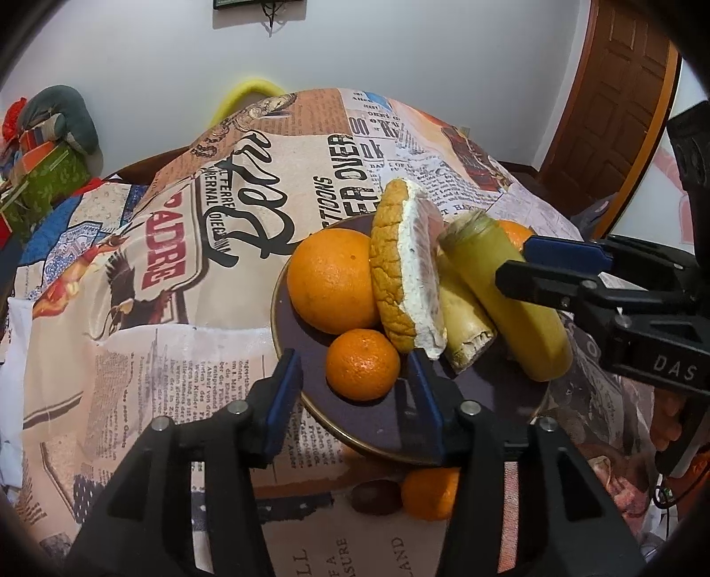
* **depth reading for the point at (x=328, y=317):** 14.0 centimeters
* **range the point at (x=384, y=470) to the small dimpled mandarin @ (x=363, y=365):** 5.9 centimeters
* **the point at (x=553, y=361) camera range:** 12.3 centimeters
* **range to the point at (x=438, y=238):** 14.3 centimeters
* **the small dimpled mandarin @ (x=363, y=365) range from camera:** 12.3 centimeters
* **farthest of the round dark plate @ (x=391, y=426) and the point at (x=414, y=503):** the round dark plate @ (x=391, y=426)
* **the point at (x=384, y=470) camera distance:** 11.6 centimeters
